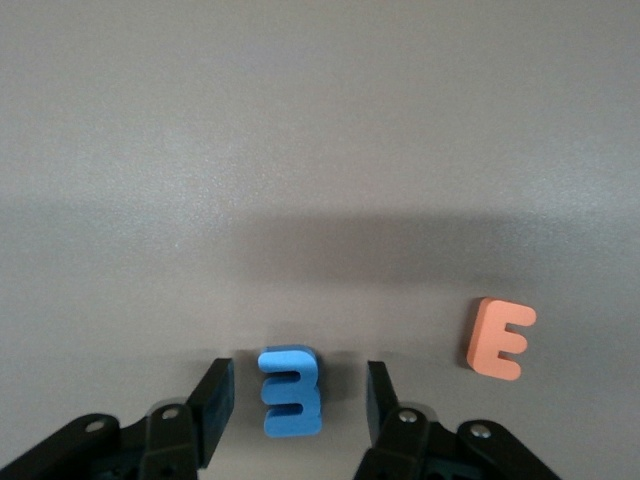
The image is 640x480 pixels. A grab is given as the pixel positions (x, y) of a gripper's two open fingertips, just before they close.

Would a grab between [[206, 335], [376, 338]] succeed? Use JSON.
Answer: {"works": false, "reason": "slips"}

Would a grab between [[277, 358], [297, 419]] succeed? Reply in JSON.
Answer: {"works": false, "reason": "too_narrow"}

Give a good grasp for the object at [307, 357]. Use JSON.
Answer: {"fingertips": [[212, 397], [371, 375]]}

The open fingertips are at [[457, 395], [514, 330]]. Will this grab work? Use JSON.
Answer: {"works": false, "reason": "finger_hits_object"}

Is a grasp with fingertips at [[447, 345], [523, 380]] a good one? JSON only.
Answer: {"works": true}

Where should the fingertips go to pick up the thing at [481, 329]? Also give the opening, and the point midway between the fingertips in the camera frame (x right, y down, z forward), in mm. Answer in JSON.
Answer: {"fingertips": [[446, 324], [544, 347]], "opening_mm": 44, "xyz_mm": [73, 39, 164]}

